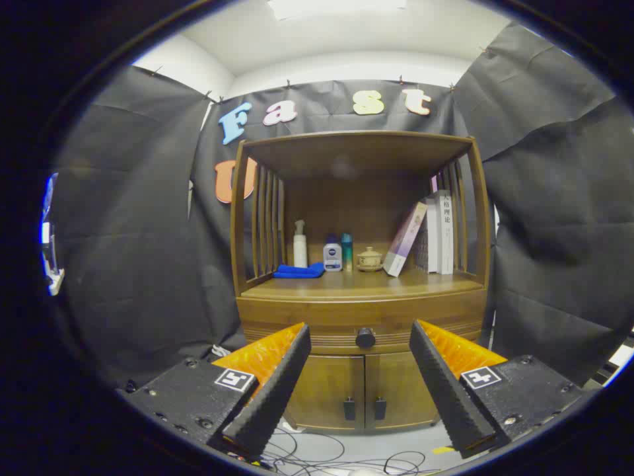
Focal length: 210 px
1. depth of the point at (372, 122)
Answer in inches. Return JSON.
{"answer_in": 43.0}
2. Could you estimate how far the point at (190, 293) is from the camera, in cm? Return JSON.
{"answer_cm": 101.8}
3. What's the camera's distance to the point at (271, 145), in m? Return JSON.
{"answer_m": 0.441}
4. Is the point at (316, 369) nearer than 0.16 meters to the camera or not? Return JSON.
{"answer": false}
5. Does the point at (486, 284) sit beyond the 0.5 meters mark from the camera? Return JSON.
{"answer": false}
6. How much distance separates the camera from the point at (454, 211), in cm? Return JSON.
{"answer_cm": 48.5}
